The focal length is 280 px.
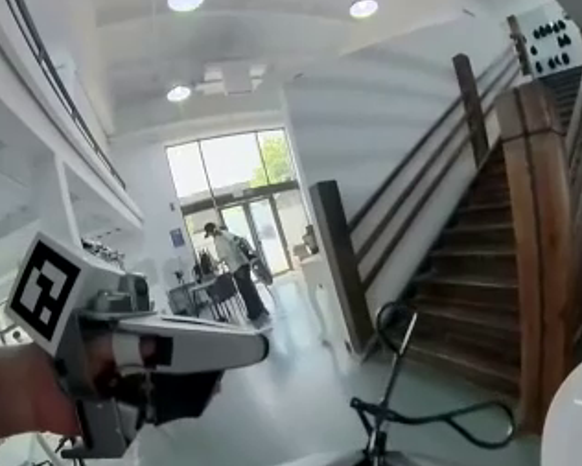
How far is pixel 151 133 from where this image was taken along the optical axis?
6412mm

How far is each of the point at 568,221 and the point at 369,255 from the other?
1.49 meters

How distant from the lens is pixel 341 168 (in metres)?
2.02

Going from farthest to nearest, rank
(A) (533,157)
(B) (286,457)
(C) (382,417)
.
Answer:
(B) (286,457) → (A) (533,157) → (C) (382,417)

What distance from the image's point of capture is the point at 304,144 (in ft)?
6.41

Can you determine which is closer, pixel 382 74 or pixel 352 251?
pixel 352 251

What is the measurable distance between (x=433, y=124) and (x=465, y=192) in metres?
0.71

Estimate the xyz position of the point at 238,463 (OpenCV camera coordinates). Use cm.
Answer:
(-37.8, 120.6, 123.2)

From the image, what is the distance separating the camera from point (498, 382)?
937 mm

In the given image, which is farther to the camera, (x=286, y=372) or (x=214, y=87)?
(x=214, y=87)

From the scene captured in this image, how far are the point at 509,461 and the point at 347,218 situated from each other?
5.704 feet

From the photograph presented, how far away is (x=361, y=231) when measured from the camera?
78.84 inches

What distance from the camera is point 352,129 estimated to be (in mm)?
2102

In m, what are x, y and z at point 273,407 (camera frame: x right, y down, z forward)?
(-0.179, 1.144, 1.662)

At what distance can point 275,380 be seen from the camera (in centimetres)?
204.1

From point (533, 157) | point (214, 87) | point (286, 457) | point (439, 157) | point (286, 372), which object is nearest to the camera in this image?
point (533, 157)

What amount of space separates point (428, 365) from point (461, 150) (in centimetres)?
217.2

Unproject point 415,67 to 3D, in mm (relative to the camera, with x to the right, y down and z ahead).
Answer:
(1050, -1651, 2442)

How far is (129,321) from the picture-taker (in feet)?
0.63

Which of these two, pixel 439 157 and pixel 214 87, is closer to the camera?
pixel 439 157

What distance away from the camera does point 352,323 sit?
1.88 meters

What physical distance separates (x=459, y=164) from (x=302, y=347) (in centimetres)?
235.5

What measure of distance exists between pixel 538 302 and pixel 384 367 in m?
1.27
